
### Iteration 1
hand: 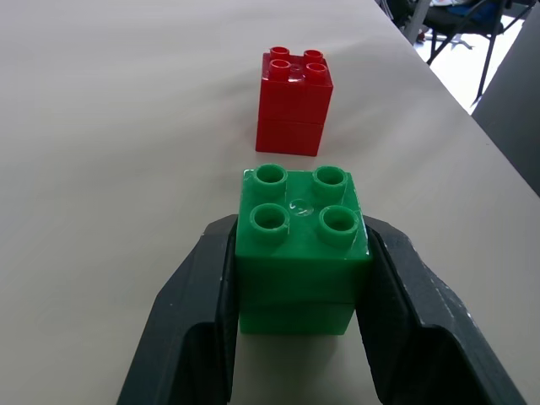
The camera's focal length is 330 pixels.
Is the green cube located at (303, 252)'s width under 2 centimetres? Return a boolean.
False


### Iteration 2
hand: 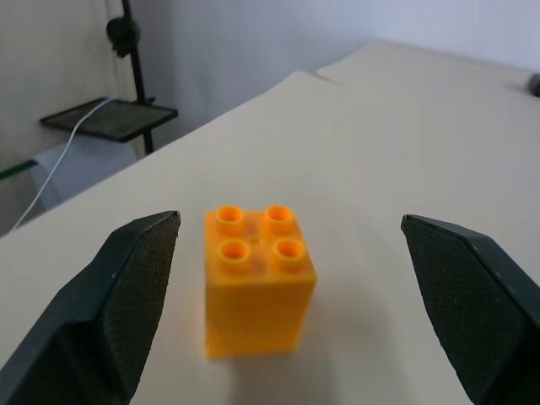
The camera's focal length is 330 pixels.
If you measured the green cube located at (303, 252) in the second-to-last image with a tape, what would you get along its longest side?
4.6 centimetres

